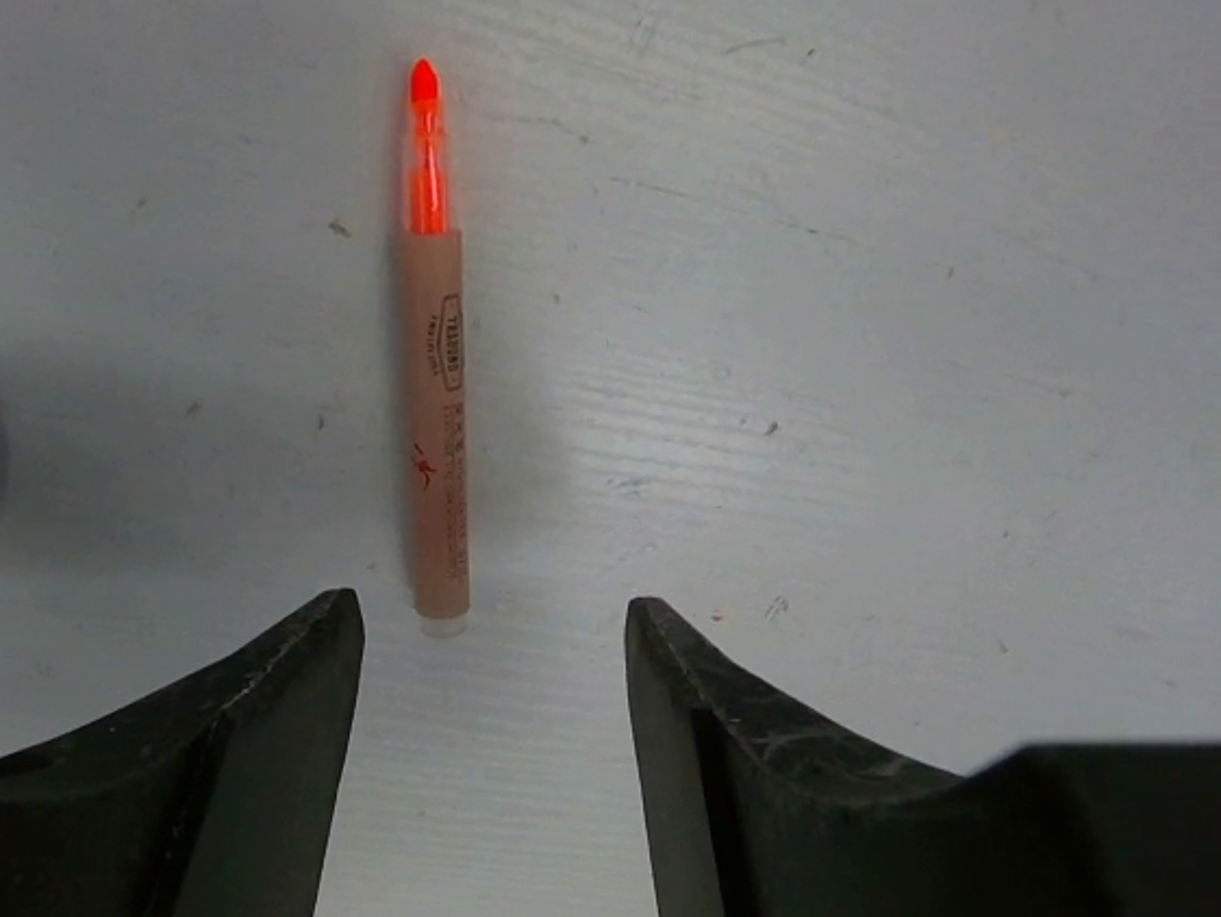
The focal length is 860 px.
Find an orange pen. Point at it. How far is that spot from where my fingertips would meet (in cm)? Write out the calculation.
Where the fingertips would meet: pixel (489, 612), depth ~ 14.9 cm
Orange pen: pixel (433, 357), depth ~ 15.3 cm
Ahead = object depth - fingertip depth = 15.3 - 14.9 = 0.4 cm
Right of the fingertips ~ -1.0 cm
Down from the fingertips ~ -4.5 cm
Total distance = sqrt(ahead**2 + right**2 + down**2) = sqrt(0.4**2 + (-1.0)**2 + (-4.5)**2) = 4.6 cm
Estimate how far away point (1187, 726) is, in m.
0.24
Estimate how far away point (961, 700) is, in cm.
22.1
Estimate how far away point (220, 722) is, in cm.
8.7
